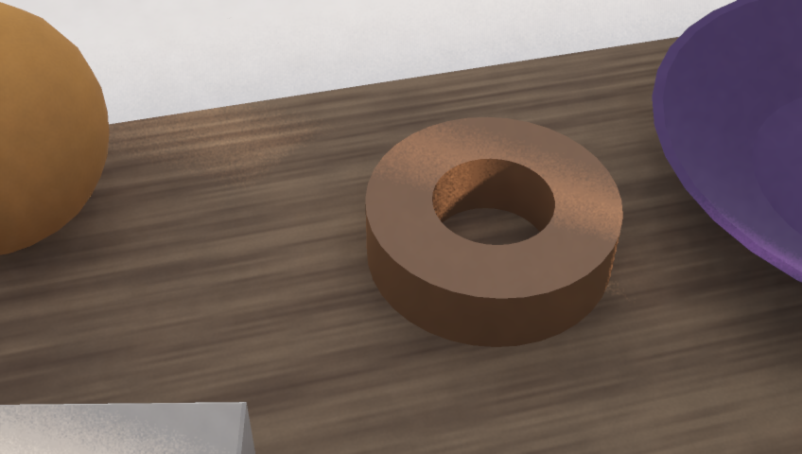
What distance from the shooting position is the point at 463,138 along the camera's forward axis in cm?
28.9

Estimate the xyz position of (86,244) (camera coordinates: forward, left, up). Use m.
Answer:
(0.287, 0.086, -0.005)

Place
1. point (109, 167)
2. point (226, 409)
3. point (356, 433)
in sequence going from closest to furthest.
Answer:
point (226, 409), point (356, 433), point (109, 167)

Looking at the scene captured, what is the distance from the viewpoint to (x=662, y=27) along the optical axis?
1.60 meters

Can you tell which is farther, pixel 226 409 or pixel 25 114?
pixel 25 114

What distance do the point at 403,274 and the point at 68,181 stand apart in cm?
8.7

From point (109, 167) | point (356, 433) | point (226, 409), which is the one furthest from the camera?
point (109, 167)

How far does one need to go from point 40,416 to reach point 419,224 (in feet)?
0.33

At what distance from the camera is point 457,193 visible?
0.29 m

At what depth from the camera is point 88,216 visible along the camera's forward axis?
0.967ft

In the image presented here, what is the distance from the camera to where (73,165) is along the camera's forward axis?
0.853 ft

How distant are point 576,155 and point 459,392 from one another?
2.96 inches

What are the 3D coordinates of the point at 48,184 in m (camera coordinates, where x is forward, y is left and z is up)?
(0.256, 0.086, 0.010)

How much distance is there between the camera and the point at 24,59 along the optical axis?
0.823ft

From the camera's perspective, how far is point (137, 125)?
1.056 feet

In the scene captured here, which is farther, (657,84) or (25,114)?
(657,84)

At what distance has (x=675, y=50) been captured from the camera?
31.3 centimetres

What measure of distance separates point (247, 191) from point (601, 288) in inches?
4.11

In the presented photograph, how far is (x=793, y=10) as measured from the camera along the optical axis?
1.094 feet

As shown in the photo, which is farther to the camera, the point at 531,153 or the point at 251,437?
the point at 531,153

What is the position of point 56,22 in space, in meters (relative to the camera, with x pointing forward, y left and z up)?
(1.599, 0.527, 0.313)

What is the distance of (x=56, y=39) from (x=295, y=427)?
0.376ft

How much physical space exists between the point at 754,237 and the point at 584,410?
62 mm
